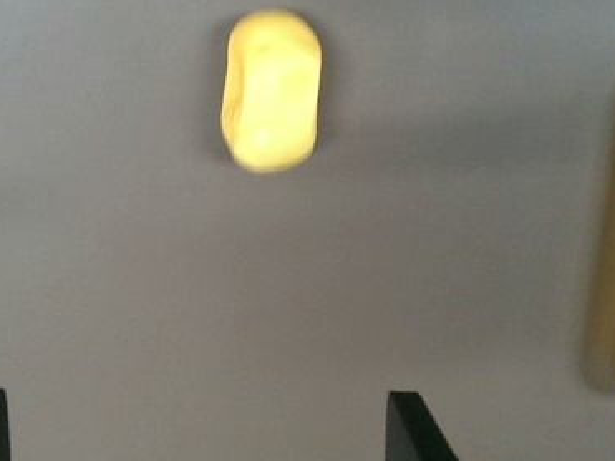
**is the camera less than 0.65 m away from point 216,387
Answer in JSON.**
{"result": true}

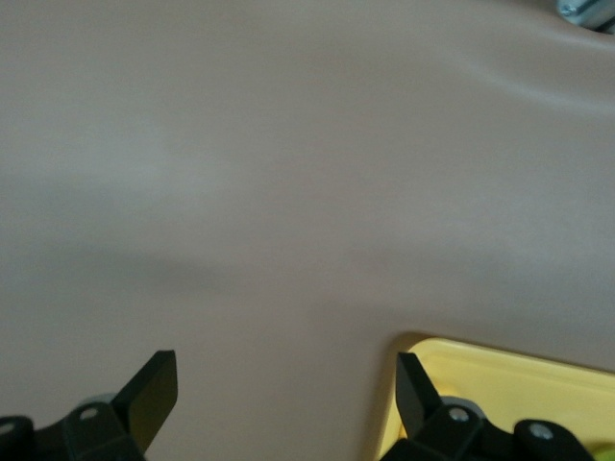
**is the camera less than 0.8 m away from point 256,207
Answer in JSON.**
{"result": true}

